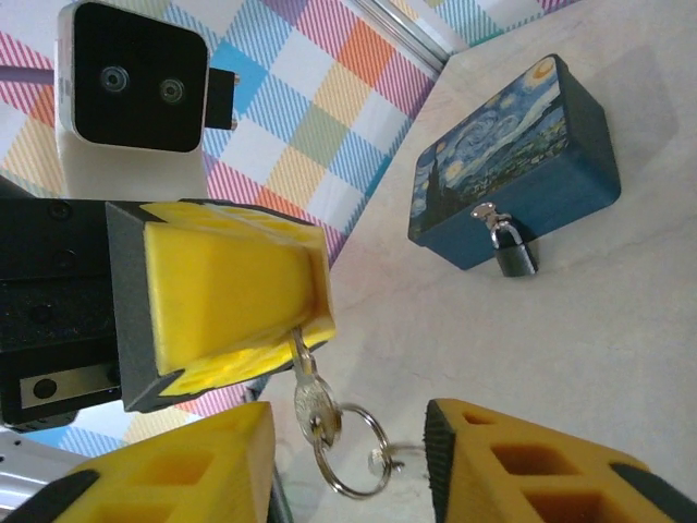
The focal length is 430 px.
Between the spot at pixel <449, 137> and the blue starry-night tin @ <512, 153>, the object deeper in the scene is the spot at pixel <449, 137>.
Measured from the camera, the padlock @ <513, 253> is 36.9 centimetres away.
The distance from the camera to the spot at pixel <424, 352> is 44.4 centimetres.
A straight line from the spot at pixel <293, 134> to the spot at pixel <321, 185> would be 10.6 centimetres long.
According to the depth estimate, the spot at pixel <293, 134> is 77.1 centimetres from the camera.
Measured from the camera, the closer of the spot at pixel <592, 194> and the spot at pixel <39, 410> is the spot at pixel <39, 410>.
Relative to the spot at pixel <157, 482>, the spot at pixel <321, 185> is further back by 73.7 centimetres.
